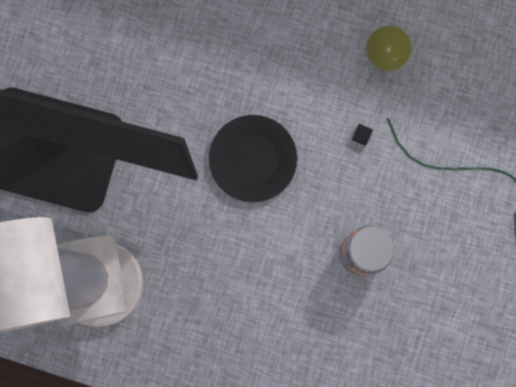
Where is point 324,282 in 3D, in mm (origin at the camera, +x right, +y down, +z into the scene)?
(109, 146, 1574)

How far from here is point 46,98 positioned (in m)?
1.59

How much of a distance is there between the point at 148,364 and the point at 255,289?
21.1 cm

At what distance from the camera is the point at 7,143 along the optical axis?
1586 millimetres

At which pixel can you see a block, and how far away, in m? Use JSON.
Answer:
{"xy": [362, 135], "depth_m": 1.578}

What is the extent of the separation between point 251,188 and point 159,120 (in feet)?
0.63

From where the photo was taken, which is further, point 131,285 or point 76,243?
point 131,285

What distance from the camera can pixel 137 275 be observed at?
60.51 inches

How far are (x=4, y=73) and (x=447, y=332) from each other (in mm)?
853

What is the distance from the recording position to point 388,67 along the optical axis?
157.0 centimetres

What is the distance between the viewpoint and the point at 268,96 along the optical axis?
1.61 meters

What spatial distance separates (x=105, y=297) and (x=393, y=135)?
557mm

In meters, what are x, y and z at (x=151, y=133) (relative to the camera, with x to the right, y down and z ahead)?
(-0.125, -0.070, 1.124)

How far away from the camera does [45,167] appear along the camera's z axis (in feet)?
5.19

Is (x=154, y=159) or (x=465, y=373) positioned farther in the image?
(x=465, y=373)

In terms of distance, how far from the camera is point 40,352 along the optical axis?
5.102 feet

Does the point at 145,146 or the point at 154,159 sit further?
the point at 154,159

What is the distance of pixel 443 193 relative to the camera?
5.229 ft
